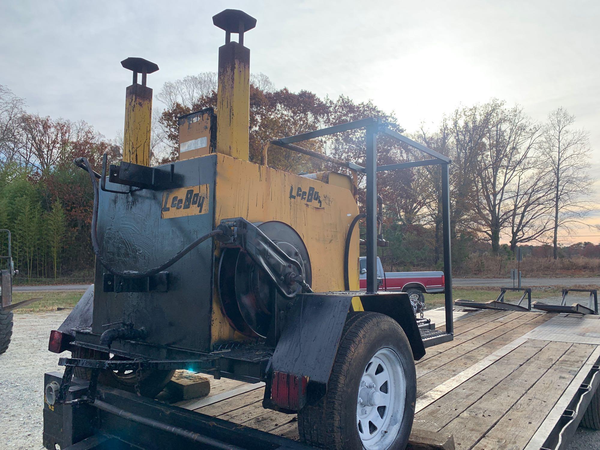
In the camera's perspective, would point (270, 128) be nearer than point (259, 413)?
No

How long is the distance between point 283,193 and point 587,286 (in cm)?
2261

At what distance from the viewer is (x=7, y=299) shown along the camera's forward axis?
682 centimetres

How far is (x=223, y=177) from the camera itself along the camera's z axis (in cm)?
242

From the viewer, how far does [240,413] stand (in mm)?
3164

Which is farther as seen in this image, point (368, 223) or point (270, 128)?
point (270, 128)

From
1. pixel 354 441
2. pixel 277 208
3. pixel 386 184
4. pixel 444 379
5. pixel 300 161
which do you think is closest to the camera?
pixel 354 441

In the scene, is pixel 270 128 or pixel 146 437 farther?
pixel 270 128

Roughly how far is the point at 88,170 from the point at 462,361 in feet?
12.2

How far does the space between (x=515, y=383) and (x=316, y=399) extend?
7.68ft

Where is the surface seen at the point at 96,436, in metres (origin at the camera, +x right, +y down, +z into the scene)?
(-1.21, 1.25, 2.60)

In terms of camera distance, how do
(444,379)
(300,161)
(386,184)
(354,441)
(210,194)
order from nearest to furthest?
1. (354,441)
2. (210,194)
3. (444,379)
4. (300,161)
5. (386,184)

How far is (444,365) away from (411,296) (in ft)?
34.9

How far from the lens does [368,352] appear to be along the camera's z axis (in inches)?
85.5

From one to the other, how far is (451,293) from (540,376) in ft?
3.31

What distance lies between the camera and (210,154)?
2.40m

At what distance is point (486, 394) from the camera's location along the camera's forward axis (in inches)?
130

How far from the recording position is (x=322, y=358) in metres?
1.98

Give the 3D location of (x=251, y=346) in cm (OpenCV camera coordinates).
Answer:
(-28, 69, 250)

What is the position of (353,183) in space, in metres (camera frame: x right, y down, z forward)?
(0.47, -0.36, 3.82)

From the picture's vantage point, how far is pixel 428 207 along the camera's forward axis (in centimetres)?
2836

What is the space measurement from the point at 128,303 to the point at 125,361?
63 centimetres

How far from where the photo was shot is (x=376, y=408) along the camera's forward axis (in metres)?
2.32
